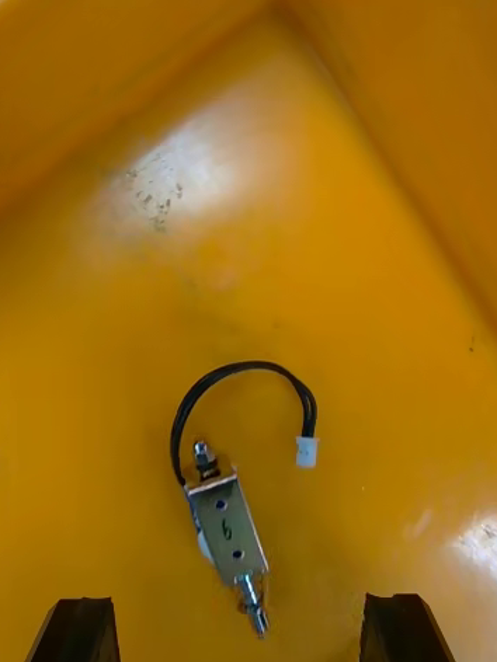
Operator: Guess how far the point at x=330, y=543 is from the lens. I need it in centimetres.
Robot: I'd estimate 16.4 centimetres.
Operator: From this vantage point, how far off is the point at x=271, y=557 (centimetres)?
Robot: 16.2 centimetres, roughly.
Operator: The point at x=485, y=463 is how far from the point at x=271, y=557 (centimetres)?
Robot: 7.2 centimetres
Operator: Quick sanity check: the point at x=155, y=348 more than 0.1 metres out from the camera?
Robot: yes
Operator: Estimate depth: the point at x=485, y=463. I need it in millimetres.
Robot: Maybe 169 millimetres.
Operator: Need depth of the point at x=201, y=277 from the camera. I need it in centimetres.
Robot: I'd estimate 15.2 centimetres.
